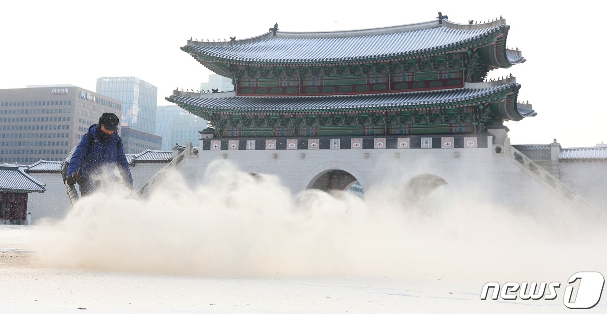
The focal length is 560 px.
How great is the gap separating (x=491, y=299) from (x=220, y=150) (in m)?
23.4

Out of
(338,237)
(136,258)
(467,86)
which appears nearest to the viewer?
(136,258)

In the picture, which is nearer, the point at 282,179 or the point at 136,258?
the point at 136,258

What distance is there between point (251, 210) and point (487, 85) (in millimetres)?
16735

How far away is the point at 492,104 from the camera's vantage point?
26.8 meters

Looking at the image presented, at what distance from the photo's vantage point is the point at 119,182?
41.8ft

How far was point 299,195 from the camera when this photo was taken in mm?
28766

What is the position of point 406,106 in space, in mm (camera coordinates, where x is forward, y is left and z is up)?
(26859, -4911, 2419)

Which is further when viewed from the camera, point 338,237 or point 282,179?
point 282,179

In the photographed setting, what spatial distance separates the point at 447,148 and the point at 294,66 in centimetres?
922

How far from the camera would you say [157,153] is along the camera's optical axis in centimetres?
3619

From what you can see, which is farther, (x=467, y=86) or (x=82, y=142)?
(x=467, y=86)

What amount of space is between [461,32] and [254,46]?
1195 cm

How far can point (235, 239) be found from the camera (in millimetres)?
12461

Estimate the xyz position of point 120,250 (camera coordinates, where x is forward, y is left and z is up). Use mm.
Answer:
(11703, 3798, -1937)

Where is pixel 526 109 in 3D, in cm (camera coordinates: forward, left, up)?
(3075, -1216, 260)

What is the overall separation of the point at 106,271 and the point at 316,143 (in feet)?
62.4

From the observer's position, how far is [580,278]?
939cm

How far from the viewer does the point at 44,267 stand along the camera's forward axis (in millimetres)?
11172

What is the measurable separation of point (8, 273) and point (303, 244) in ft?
21.1

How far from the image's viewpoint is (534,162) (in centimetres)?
2712

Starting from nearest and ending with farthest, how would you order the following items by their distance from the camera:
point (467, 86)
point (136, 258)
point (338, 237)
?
point (136, 258) < point (338, 237) < point (467, 86)

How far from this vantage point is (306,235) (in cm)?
1411
